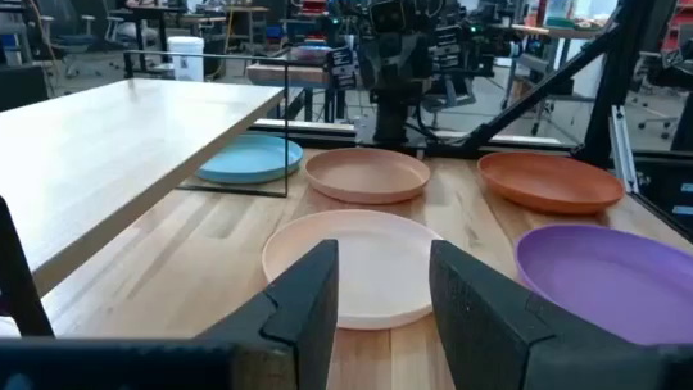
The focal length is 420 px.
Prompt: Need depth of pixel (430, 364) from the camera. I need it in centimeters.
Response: That's 30.3 centimeters.

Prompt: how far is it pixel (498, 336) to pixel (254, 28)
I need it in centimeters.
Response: Around 484.5 centimeters, point to point.

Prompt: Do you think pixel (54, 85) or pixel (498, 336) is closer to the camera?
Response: Pixel (498, 336) is in front.

